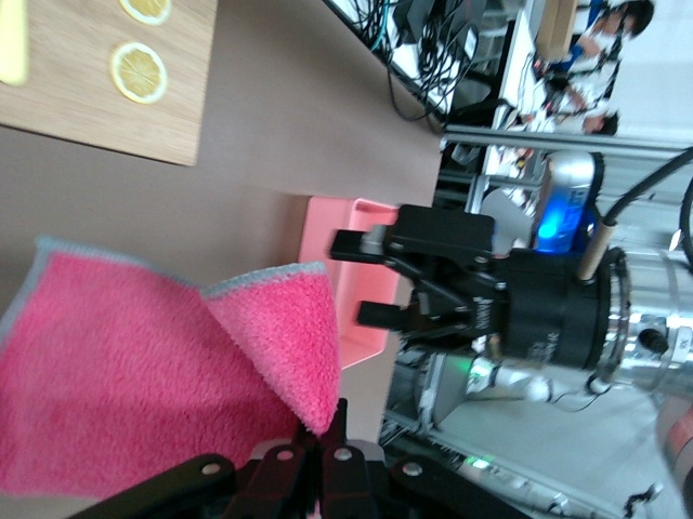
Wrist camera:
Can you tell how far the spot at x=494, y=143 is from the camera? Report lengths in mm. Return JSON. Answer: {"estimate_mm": 1205}
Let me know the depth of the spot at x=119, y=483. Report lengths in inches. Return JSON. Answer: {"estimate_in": 5.9}
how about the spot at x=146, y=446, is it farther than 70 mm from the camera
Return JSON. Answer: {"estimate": true}
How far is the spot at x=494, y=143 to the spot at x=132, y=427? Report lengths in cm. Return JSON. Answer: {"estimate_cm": 123.1}
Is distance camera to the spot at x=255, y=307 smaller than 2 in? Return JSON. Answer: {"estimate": false}
